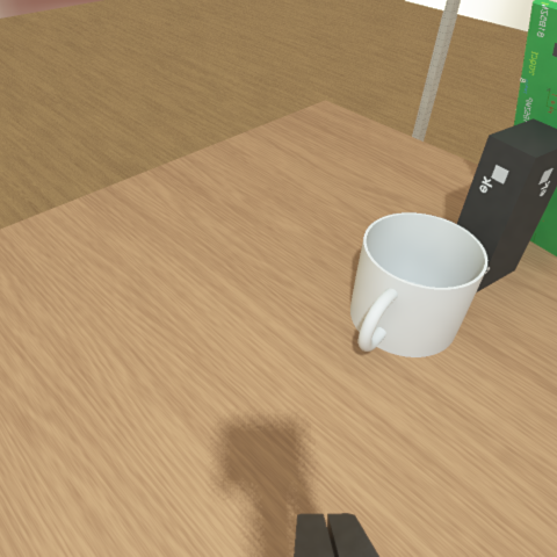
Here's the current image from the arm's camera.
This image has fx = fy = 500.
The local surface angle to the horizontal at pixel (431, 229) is 90°.
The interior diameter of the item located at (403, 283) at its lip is 9.1 cm.
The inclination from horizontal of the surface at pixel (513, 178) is 90°.
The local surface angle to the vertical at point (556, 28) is 21°.
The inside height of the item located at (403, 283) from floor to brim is 7.4 cm.
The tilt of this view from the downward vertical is 48°.
